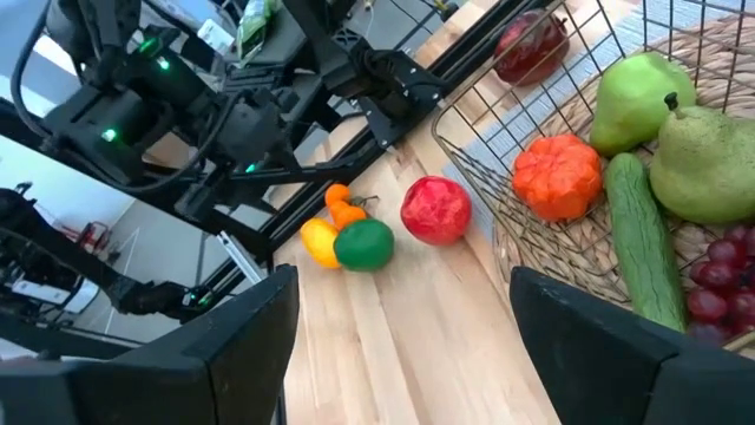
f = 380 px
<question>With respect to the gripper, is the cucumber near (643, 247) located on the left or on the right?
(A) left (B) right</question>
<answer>B</answer>
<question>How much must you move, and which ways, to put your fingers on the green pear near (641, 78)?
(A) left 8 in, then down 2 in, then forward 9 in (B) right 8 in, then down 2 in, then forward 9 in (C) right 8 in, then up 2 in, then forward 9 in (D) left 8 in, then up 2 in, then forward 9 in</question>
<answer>C</answer>
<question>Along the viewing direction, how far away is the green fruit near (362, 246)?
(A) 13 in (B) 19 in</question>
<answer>B</answer>
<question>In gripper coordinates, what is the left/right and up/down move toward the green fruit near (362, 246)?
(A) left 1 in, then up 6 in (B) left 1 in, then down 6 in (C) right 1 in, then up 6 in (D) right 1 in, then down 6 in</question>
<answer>B</answer>
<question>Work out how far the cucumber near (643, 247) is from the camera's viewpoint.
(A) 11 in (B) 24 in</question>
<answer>A</answer>
